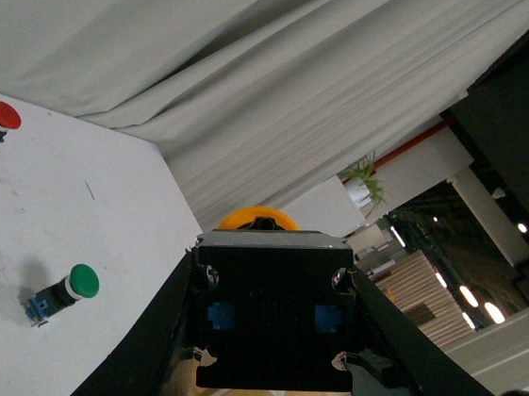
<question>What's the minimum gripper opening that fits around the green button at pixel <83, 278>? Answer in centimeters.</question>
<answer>3.1 cm.</answer>
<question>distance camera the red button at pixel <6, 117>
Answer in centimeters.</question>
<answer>42.8 cm.</answer>
